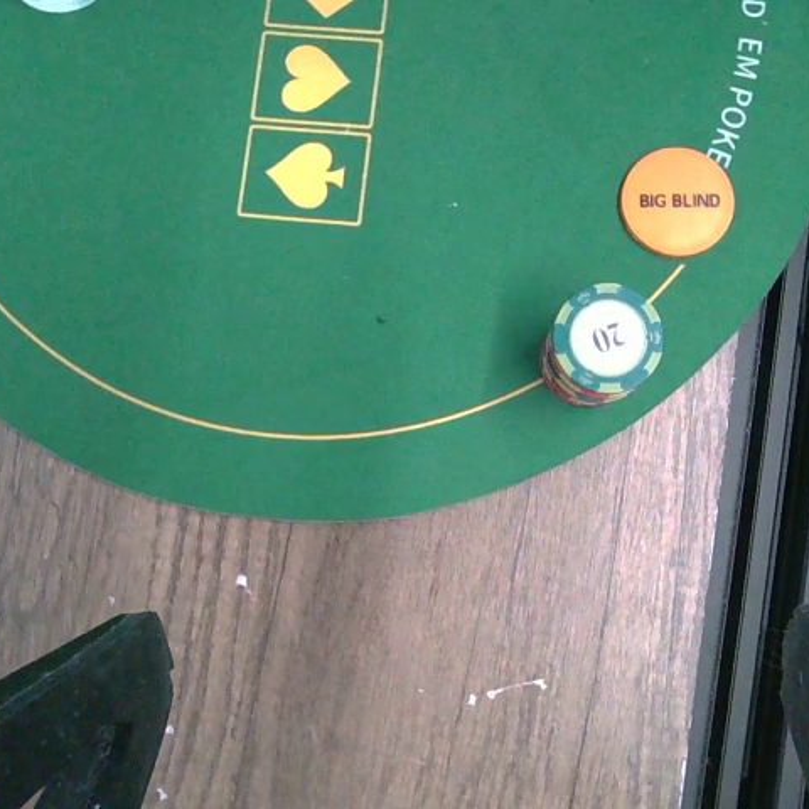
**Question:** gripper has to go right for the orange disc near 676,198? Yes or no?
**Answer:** yes

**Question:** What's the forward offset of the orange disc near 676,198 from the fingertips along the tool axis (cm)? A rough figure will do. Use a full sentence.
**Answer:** The forward offset of the orange disc near 676,198 from the gripper's fingertips along the gripper's pointing direction is 23 cm.

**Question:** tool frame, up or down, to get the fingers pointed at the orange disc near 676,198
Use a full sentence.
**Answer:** To aim directly at the orange disc near 676,198, the end effector must shift, in its own frame, up.

